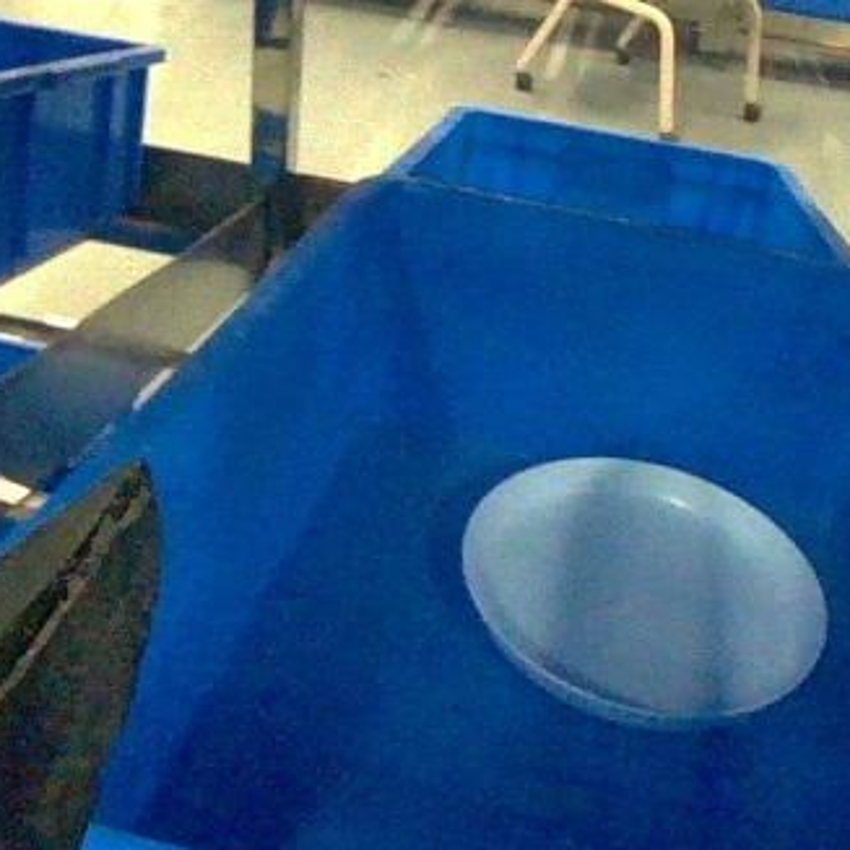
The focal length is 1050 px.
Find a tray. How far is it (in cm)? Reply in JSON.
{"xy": [645, 593], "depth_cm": 54.5}
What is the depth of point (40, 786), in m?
0.080
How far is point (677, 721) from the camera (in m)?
0.459
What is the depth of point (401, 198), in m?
0.601
